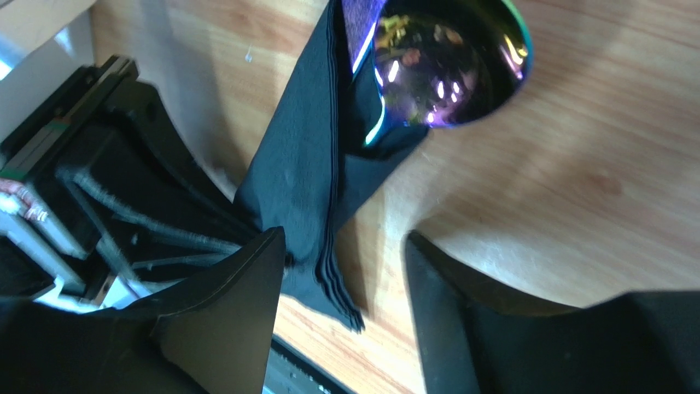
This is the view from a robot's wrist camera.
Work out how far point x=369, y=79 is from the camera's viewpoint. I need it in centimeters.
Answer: 11.6 centimeters
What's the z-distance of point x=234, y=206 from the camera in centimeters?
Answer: 18.6 centimeters
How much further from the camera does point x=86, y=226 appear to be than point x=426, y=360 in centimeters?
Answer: 2.7 centimeters
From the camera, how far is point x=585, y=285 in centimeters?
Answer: 11.7 centimeters
